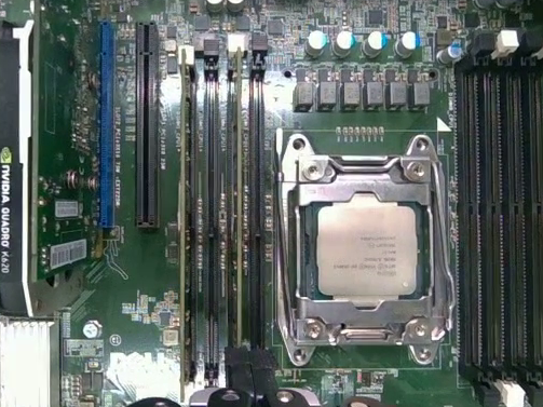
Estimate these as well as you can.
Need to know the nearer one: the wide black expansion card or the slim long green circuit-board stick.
the wide black expansion card
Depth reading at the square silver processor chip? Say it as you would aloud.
one hundred eighty-five millimetres
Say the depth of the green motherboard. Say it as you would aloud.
one hundred ninety-two millimetres
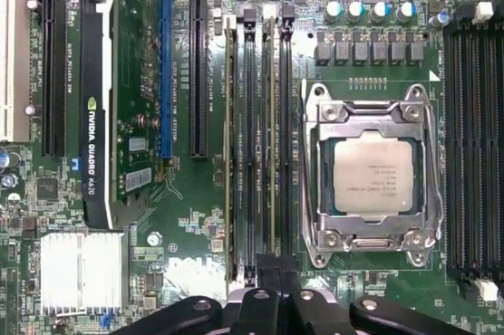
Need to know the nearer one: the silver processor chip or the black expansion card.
the black expansion card
